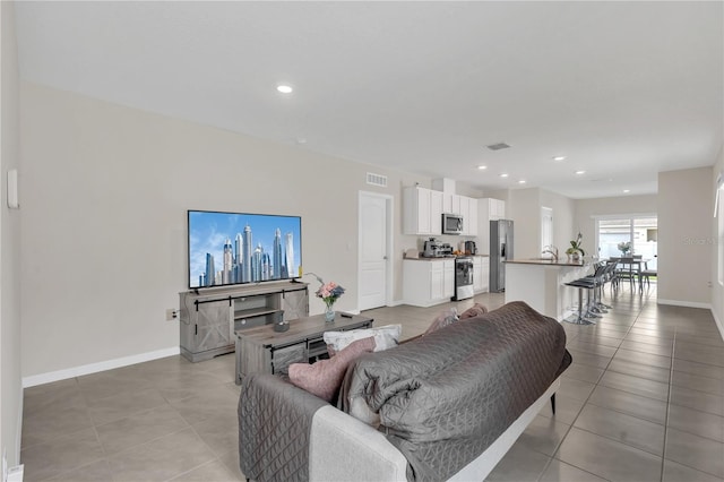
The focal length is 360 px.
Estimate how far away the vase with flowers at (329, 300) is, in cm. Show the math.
Endpoints: (340, 285), (326, 321)
Actual size ≈ 35.5 cm
Size in the image = √((340 − 326)² + (321 − 285)²) = 39 px
Distance = focal length × actual size / size in the image = 360 × 35.5 / 39 = 327.7 cm
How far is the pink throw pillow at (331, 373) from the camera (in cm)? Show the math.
Endpoints: (288, 378), (375, 346)
Actual size ≈ 41.7 cm
Size in the image = √((375 − 288)² + (378 − 346)²) = 93 px
Distance = focal length × actual size / size in the image = 360 × 41.7 / 93 = 161.4 cm
